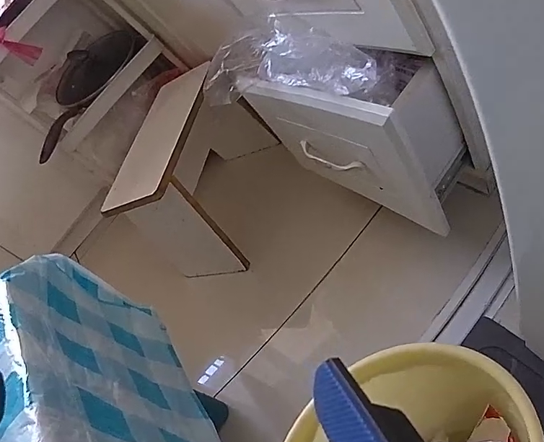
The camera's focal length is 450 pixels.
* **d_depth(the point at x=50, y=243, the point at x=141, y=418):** 0.858 m
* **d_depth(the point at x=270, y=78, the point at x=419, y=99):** 0.087 m
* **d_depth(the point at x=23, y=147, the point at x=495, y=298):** 0.539 m
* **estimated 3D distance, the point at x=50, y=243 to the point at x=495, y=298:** 1.211 m
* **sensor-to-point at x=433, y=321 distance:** 0.594 m
